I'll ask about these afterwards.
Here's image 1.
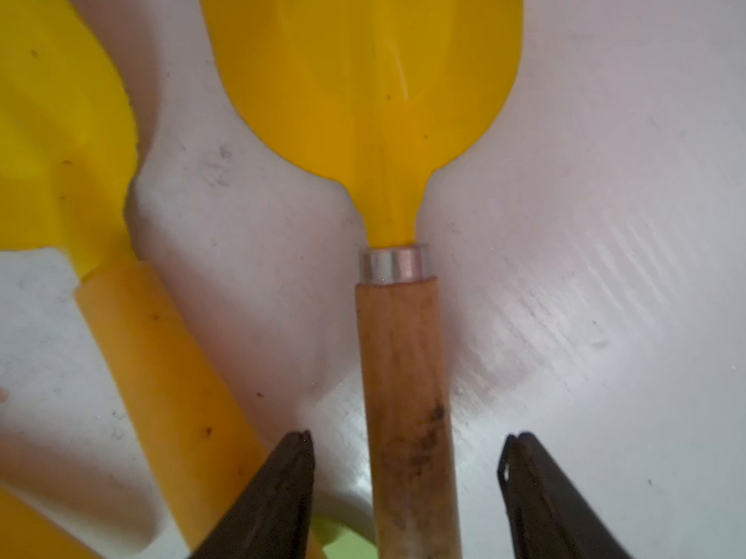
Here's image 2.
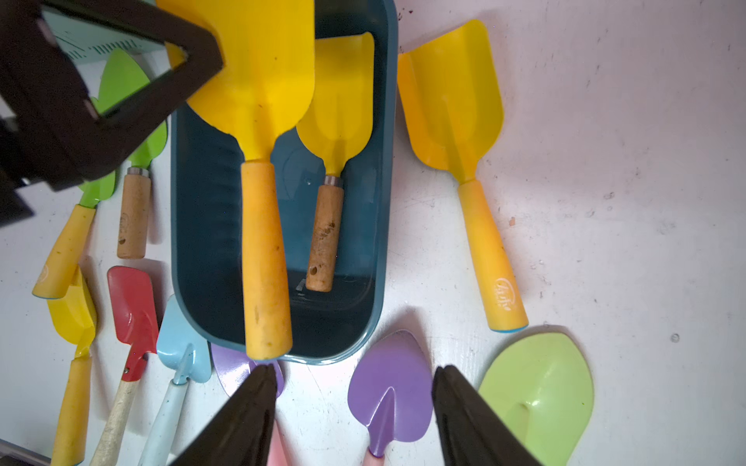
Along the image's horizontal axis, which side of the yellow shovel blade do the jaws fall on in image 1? Right
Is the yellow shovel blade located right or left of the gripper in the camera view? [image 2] Left
